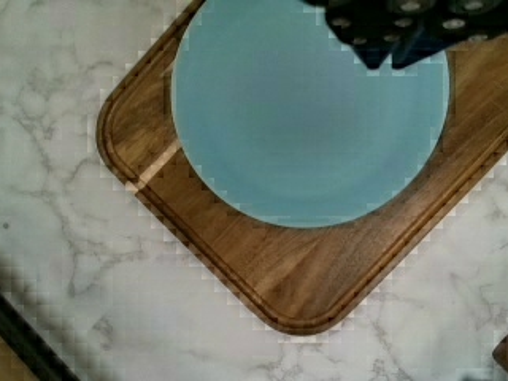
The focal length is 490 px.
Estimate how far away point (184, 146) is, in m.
0.46
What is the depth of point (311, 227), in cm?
46.2
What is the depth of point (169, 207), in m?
0.48
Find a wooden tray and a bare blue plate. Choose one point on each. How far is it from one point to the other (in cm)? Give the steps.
Wooden tray: pixel (299, 273), depth ≈ 46.0 cm
Bare blue plate: pixel (308, 130), depth ≈ 46.1 cm
Offset in the image plane ≈ 13.5 cm
Depth offset = 46.1 - 46.0 = 0.1 cm
Straight-line distance = √(offset in the image plane² + depth offset²) = √(13.5² + 0.1²) = 13.5 cm
